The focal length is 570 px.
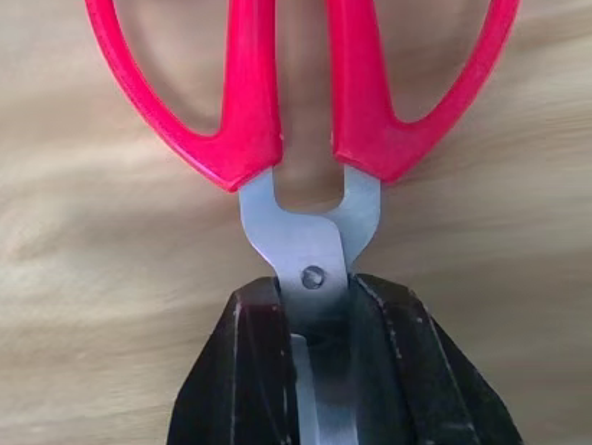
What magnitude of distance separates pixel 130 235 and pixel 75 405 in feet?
0.122

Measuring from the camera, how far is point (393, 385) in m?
0.071

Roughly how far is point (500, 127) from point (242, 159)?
2.11 inches

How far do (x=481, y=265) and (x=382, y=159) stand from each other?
0.102 ft

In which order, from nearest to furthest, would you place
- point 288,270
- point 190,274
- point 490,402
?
point 490,402 → point 288,270 → point 190,274

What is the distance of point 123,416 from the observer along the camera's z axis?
0.114 metres

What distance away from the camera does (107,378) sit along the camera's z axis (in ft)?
0.377

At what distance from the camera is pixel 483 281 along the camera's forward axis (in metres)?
0.111

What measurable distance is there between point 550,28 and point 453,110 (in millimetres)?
33

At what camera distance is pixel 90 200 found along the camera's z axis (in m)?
0.120

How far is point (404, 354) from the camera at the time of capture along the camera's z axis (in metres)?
0.074

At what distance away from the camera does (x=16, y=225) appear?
4.73 inches

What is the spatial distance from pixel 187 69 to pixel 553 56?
0.247 feet

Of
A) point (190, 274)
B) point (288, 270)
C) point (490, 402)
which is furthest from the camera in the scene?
point (190, 274)

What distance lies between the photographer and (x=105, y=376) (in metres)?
0.115

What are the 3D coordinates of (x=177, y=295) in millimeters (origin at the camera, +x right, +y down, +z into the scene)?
(-25, 15, 117)

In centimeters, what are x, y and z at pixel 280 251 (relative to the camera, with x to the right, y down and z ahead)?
(-0.3, 0.5, 9.8)

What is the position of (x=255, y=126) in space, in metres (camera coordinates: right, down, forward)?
(-0.007, -0.017, 0.099)

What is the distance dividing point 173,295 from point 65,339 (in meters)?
0.025

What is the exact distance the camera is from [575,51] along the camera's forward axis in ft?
0.390

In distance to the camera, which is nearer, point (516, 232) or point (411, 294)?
point (411, 294)

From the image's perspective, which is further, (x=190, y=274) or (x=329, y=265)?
(x=190, y=274)
